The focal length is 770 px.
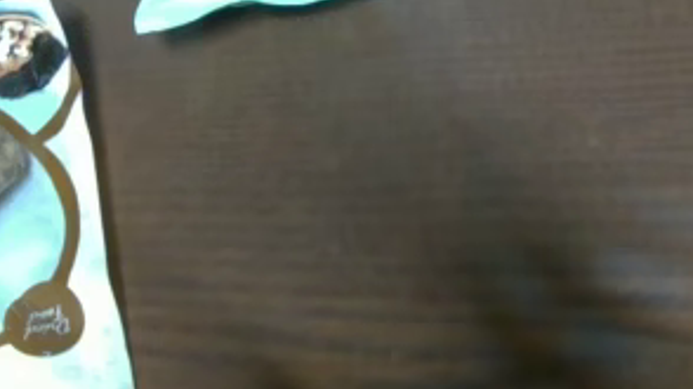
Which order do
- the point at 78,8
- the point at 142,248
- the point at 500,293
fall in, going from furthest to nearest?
the point at 78,8 > the point at 142,248 > the point at 500,293

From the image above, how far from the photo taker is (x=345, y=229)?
231 mm

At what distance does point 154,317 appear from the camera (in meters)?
0.23

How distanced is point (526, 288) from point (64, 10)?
207mm

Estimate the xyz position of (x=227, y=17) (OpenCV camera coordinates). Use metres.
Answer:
(-0.044, -0.065, 0.282)

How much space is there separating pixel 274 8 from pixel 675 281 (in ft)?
0.54

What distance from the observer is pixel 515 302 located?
0.695 feet

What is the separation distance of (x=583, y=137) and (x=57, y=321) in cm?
16.7

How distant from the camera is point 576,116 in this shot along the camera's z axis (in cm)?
23.8

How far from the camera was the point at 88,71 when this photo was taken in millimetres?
280

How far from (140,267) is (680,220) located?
0.16 m

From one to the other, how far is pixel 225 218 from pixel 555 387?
110 millimetres

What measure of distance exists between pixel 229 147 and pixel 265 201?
0.03 meters

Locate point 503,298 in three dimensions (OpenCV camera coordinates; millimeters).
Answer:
(43, 29, 213)

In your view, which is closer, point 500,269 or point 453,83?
point 500,269

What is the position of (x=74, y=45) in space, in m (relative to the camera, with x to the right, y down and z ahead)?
(-0.103, -0.056, 0.289)

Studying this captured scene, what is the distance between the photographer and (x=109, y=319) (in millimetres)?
224

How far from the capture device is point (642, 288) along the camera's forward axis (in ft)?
0.68

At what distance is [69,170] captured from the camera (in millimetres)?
249

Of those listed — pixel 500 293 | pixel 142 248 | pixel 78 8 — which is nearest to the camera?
pixel 500 293

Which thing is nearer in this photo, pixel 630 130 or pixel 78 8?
pixel 630 130

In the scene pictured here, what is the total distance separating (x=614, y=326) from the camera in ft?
0.67

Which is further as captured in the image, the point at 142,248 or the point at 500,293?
the point at 142,248
